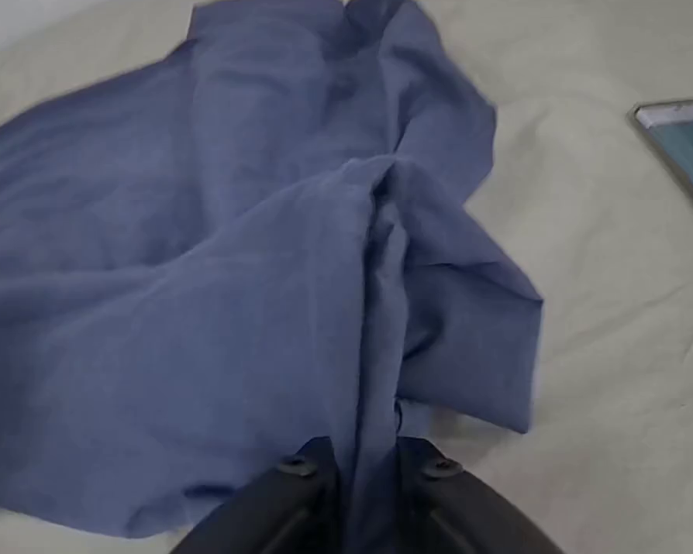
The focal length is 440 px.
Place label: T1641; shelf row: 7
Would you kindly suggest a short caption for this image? Gripper pinching blue fabric
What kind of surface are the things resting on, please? A pale, beige cloth-like surface
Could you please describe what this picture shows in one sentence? A black two-fingered gripper is holding a fold of blue fabric, which lies crumpled on a pale cloth, with part of a flat, phone-like object at the right edge.
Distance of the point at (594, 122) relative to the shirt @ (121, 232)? ~271 mm.
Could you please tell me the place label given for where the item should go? T1641
